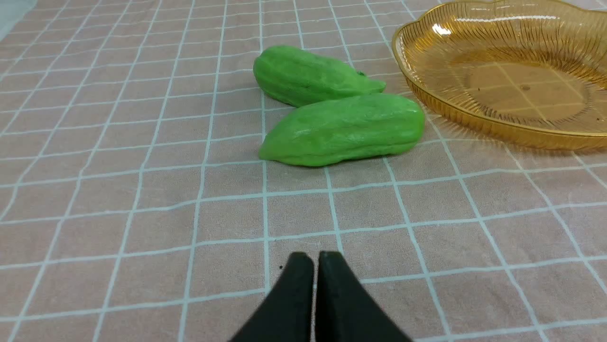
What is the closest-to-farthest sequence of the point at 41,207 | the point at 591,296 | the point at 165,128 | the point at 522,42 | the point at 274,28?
the point at 591,296, the point at 41,207, the point at 165,128, the point at 522,42, the point at 274,28

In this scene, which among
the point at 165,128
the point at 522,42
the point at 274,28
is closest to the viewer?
the point at 165,128

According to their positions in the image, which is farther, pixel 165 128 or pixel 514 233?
pixel 165 128

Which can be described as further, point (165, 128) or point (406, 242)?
point (165, 128)

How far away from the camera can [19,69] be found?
475mm

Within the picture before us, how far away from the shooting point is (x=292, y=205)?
30.9 centimetres

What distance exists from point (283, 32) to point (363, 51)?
0.359 ft

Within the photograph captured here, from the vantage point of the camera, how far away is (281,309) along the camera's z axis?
84 mm

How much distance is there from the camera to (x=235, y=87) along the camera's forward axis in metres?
0.433

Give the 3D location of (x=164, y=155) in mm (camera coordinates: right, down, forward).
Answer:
(-117, -18, 357)

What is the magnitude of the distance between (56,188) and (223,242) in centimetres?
14.9

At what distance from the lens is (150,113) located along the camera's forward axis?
0.403 m

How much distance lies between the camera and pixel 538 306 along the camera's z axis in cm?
24.5

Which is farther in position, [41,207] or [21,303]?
[41,207]

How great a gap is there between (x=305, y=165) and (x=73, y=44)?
36.8 centimetres

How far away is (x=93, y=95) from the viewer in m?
0.431

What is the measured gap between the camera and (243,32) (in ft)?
1.748

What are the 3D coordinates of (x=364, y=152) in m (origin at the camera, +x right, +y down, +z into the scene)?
(0.045, -0.018, 0.326)

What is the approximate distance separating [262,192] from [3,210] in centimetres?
19.0

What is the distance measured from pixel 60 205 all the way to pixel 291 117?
7.17 inches

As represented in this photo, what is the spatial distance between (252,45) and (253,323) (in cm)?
46.5

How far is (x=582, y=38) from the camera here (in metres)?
0.446

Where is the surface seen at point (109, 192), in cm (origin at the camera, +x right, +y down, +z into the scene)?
(-14.8, 1.2, 32.6)
